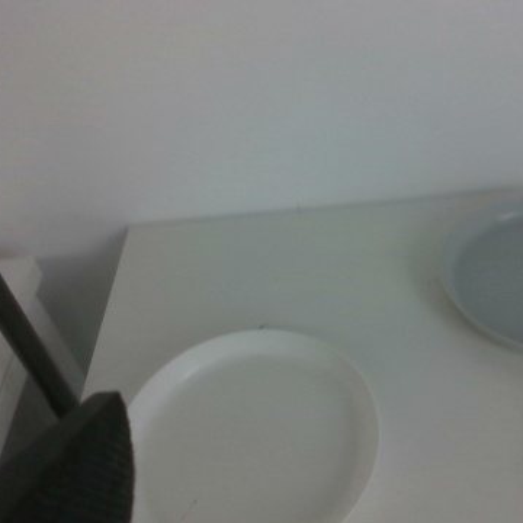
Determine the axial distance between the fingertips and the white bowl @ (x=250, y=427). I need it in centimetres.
30.5cm
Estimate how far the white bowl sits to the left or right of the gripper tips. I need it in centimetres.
left: 5.2cm
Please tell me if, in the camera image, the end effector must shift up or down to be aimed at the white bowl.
down
